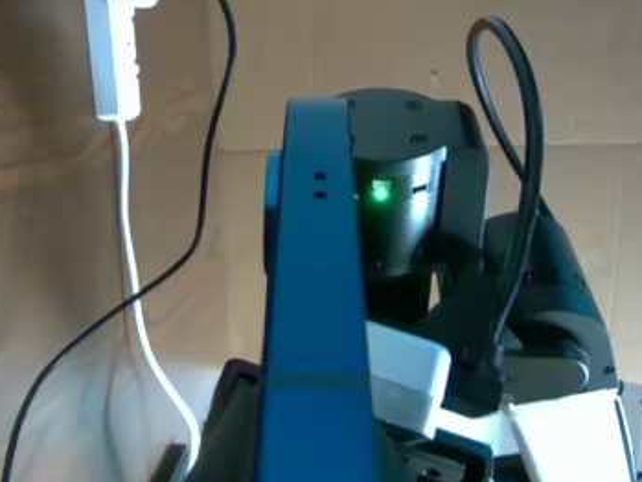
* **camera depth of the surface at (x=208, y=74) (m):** 0.96
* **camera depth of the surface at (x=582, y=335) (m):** 0.26
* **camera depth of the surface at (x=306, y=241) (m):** 0.09
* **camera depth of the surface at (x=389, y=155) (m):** 0.22
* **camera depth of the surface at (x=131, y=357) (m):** 0.63
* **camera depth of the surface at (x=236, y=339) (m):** 1.10
